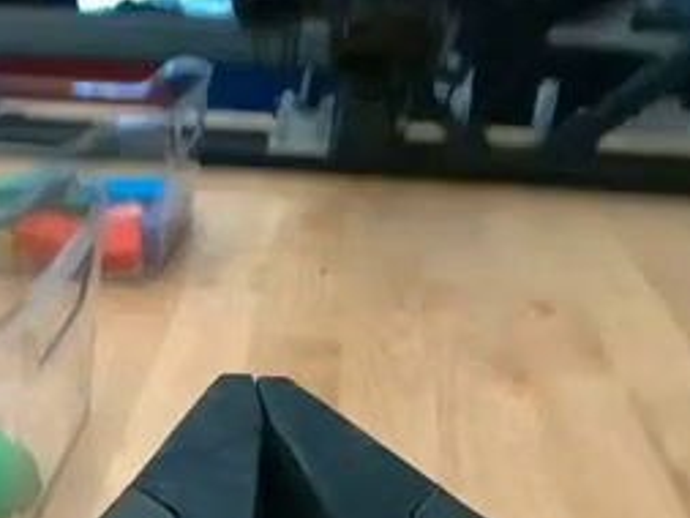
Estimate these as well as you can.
Question: Distance from camera: which is greater, pixel (4,497) or pixel (105,44)?
Answer: Between pixel (4,497) and pixel (105,44), the object deeper in the scene is pixel (105,44).

Question: I'd like the distance from the camera to pixel (426,148).
Answer: From the look of it, pixel (426,148) is 29.0 inches from the camera.

Question: If you measured from the camera, would pixel (53,42) or pixel (565,143) be closer?
Answer: Out of pixel (53,42) and pixel (565,143), closest to the camera is pixel (565,143).

Question: Report the depth value at pixel (385,462).
Answer: Along the camera's viewing axis, pixel (385,462) is 3.2 inches out.

